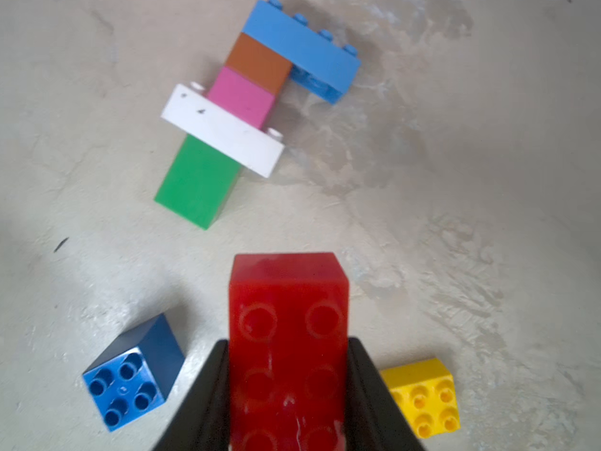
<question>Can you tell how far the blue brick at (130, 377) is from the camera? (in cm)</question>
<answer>About 16 centimetres.</answer>
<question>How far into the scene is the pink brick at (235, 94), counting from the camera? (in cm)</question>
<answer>About 17 centimetres.</answer>
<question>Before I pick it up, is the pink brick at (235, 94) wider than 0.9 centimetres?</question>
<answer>Yes.</answer>
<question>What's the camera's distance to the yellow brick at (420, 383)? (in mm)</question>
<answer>About 194 millimetres.</answer>
